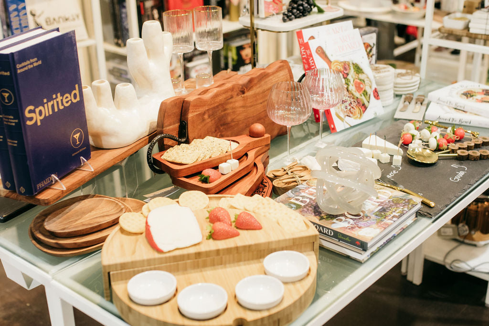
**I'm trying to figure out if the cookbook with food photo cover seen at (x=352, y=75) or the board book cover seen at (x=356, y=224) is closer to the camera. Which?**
the board book cover

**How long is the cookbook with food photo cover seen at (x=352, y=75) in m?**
0.23m

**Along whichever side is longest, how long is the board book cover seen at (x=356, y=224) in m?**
0.26m

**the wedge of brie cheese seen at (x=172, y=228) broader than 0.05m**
yes

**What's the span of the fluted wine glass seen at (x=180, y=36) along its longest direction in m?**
0.20m

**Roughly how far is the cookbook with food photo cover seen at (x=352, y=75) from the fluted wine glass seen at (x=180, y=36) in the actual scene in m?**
0.45m

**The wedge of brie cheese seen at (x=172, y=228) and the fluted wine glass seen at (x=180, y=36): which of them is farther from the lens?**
the fluted wine glass

